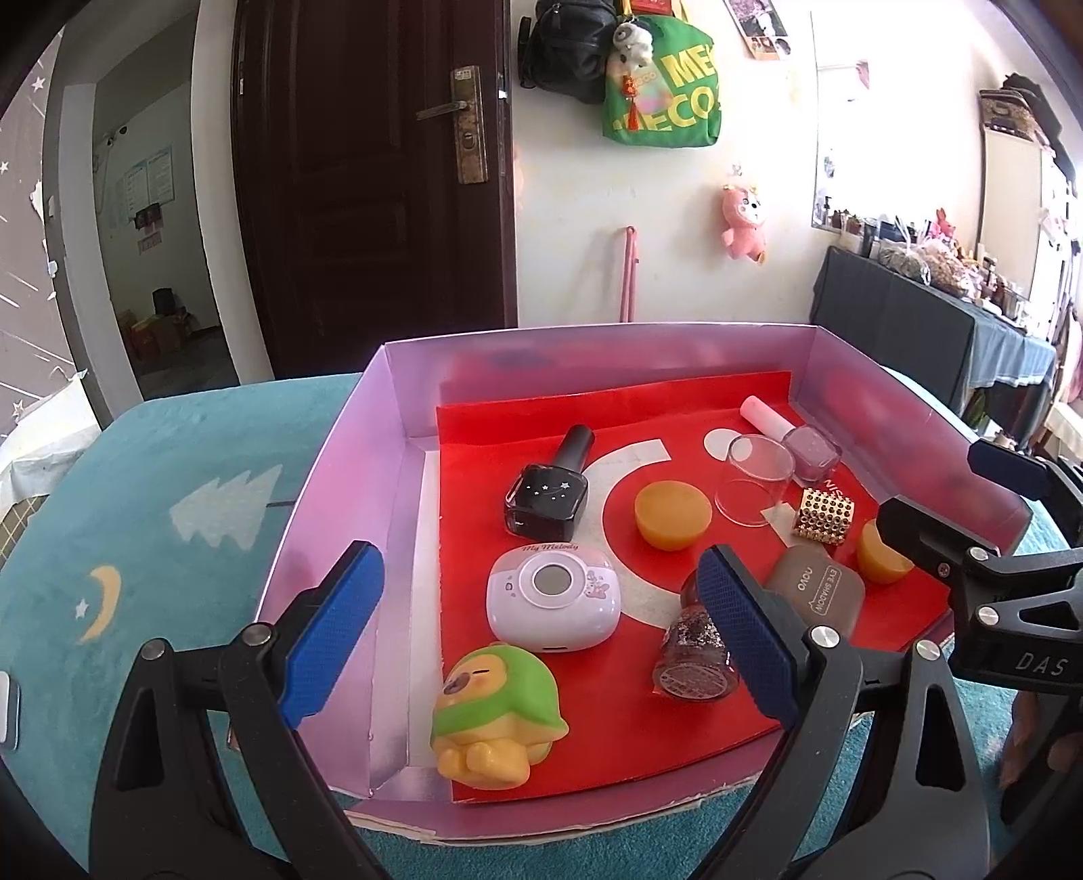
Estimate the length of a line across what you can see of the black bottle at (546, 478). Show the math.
Physical span ~ 3.2 cm
Opposite edges: (523, 470), (586, 494)
Span in the image = sqrt((586 - 523)**2 + (494 - 470)**2) = 67 px
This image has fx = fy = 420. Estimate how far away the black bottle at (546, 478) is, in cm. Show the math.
Depth = focal length * physical span / span in the image = 420 * 3.2 / 67 = 20.1 cm
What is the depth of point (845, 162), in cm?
92.4
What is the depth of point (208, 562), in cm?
17.0
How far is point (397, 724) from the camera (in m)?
0.117
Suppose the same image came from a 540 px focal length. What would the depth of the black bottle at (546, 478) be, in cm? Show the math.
Depth = focal length * physical span / span in the image = 540 * 3.2 / 67 = 25.8 cm
